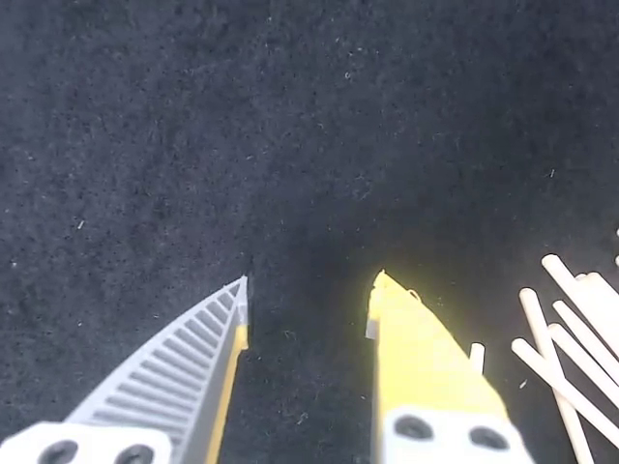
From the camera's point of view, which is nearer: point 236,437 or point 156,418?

point 156,418

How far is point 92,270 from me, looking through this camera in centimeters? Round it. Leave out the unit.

15

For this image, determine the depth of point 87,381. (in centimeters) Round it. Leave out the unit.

16

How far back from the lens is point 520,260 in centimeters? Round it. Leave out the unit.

16

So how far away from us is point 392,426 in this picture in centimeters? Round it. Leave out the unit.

8

